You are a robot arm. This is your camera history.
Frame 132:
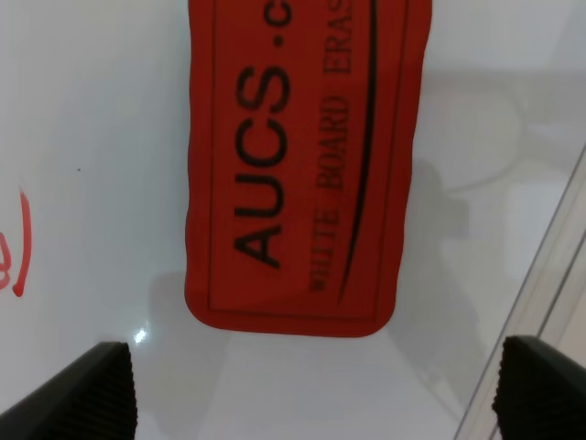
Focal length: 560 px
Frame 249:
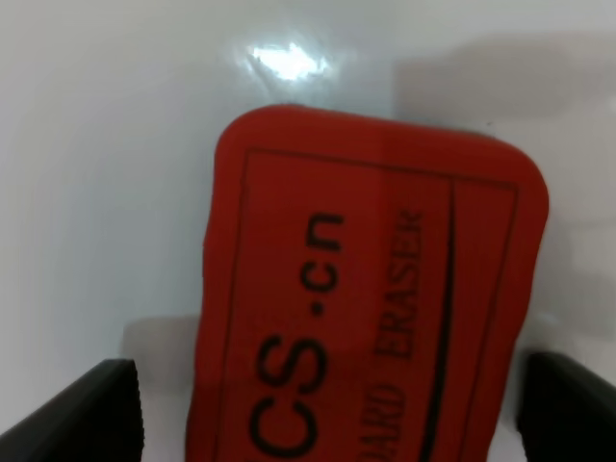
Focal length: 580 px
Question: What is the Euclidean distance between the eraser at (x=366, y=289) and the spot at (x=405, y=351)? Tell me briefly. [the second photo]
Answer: roughly 1.3 cm

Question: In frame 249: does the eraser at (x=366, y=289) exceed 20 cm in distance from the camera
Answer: No.

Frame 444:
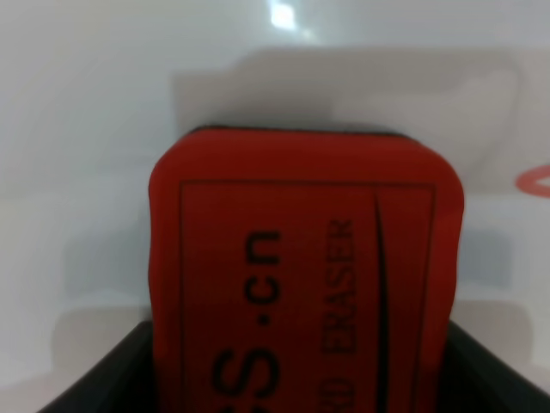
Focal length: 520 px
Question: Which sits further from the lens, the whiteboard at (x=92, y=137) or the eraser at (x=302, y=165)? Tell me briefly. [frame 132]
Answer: The whiteboard is further away.

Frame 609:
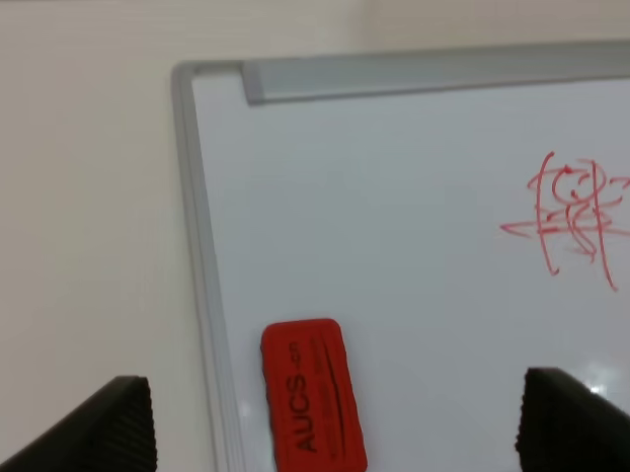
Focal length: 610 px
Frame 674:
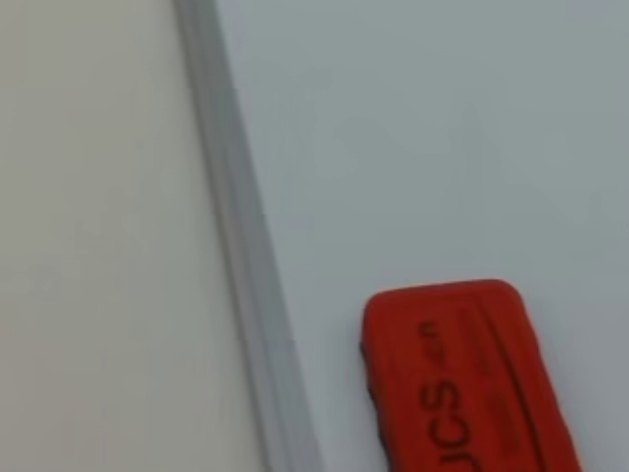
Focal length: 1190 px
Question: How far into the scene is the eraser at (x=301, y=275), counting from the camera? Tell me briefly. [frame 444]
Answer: Its depth is about 9.1 cm.

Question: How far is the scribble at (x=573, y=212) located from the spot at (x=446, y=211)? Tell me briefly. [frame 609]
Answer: That's roughly 11.2 cm.

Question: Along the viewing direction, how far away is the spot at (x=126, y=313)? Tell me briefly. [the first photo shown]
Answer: Its depth is about 17.5 cm.

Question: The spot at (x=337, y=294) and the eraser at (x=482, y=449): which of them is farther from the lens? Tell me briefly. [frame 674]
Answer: the spot at (x=337, y=294)

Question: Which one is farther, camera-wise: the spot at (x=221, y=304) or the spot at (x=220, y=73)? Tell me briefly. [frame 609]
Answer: The spot at (x=220, y=73) is the farther one.

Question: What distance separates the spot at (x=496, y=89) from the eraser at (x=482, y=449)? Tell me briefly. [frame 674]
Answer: Somewhere around 18.5 cm.

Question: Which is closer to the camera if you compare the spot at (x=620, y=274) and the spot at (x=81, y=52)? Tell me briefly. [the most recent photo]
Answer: Going with the spot at (x=620, y=274).

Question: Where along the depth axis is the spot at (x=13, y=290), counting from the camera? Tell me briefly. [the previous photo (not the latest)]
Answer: Close to 44.5 cm.

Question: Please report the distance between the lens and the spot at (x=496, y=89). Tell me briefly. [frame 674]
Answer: Estimated at 51.1 cm.

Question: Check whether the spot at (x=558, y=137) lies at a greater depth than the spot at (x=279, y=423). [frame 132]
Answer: No.

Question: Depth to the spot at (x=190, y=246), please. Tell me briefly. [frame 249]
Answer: Approximately 12.6 cm.

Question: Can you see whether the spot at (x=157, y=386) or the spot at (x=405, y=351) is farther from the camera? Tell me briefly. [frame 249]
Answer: The spot at (x=157, y=386) is deeper.

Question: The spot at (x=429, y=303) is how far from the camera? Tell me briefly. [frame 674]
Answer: Close to 41.7 cm.

